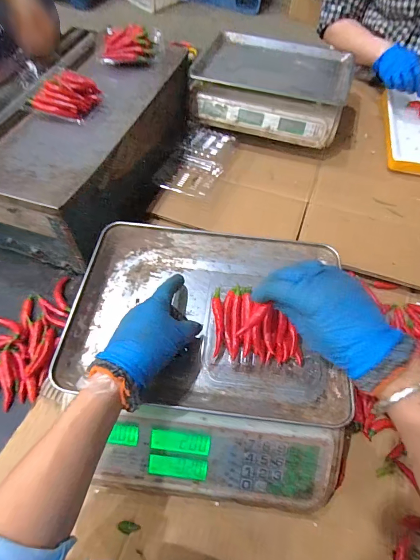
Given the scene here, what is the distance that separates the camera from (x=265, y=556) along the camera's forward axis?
384 millimetres

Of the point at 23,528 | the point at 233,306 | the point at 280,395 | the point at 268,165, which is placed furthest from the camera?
the point at 268,165

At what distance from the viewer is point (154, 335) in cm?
32.0

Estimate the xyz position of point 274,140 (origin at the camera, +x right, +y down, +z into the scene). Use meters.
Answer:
(0.142, -0.307, 0.745)

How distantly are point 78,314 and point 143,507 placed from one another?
0.247 meters

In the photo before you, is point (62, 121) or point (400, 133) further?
point (400, 133)

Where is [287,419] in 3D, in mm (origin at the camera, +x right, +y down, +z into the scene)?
(83, 150, 362)

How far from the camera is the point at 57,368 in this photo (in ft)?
1.222

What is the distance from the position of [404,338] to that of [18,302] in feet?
1.862

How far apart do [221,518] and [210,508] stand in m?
0.017

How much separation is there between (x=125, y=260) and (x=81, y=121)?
26.2 centimetres

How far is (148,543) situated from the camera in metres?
0.391

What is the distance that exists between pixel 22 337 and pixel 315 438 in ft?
1.442

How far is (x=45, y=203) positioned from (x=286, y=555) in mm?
524

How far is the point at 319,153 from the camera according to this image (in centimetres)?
75.2

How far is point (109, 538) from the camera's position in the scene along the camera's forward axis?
0.392 meters

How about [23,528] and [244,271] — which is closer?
[23,528]

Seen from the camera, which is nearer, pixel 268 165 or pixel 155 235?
pixel 155 235

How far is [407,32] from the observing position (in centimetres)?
80.0

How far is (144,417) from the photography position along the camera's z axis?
0.390 m

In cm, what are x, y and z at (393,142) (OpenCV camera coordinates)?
(39.7, -29.7, 72.9)

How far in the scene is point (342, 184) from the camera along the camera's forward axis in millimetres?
702

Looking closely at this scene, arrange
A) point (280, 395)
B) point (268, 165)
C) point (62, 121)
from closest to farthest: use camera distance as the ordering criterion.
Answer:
point (280, 395), point (62, 121), point (268, 165)
